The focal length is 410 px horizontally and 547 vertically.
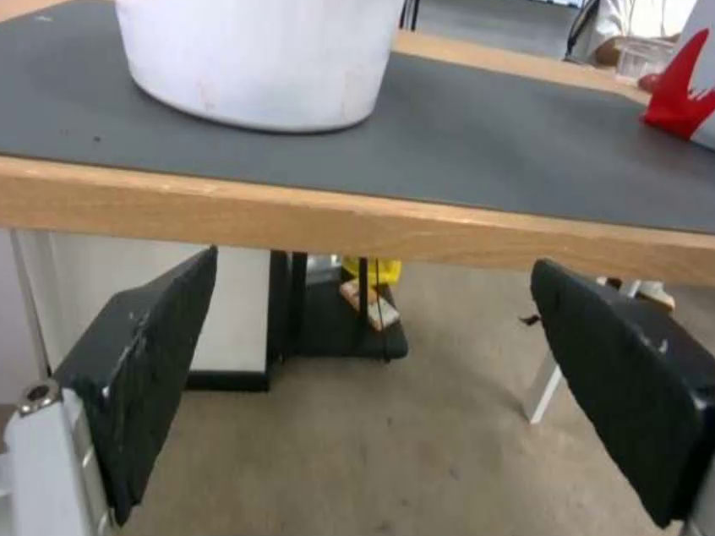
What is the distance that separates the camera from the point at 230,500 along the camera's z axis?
0.93 metres

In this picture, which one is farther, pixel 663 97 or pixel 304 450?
pixel 304 450

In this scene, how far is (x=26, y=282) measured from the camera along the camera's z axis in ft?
2.74

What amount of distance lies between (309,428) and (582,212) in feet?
3.03

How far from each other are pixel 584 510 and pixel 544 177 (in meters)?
1.03

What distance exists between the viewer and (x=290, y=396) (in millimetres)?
1154

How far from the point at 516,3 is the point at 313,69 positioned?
3234 millimetres

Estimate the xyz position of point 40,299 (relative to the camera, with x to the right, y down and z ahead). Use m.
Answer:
(-0.683, 0.051, 0.842)

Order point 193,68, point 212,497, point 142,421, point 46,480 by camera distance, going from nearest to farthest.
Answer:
point 46,480 < point 142,421 < point 193,68 < point 212,497

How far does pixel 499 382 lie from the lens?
1357mm

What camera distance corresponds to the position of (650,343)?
8.9cm

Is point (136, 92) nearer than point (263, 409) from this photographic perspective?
Yes

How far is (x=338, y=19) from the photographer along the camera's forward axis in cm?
25.1

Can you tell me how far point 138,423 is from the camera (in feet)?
0.28

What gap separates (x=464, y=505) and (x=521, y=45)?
283.8 cm

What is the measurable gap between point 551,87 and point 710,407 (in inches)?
24.63

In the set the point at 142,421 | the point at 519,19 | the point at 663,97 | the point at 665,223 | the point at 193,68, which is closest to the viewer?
the point at 142,421

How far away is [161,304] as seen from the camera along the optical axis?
95 millimetres

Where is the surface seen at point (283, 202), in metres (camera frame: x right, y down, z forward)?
(-0.042, -0.028, 0.228)

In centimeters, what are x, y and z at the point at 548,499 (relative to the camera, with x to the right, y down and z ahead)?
(50.3, 45.7, 108.3)

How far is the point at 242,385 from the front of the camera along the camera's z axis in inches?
44.31

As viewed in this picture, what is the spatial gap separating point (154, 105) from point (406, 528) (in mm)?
909

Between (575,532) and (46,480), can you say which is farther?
(575,532)
